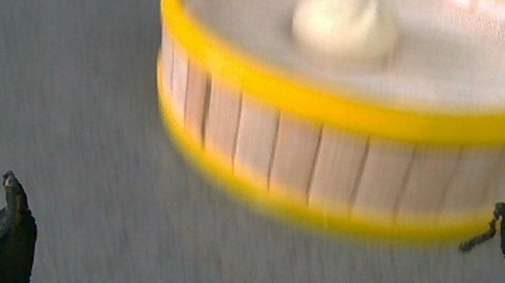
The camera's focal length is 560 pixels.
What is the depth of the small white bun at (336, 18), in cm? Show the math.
Actual span ≈ 5.3 cm
Opposite edges: (293, 18), (394, 18)
Span in pixels = 394 − 293 = 101 px
Depth = focal length × actual span / span in pixels = 560 × 5.3 / 101 = 29.4 cm
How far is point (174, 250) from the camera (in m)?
0.222
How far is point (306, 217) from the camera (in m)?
0.234
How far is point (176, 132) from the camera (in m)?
0.272
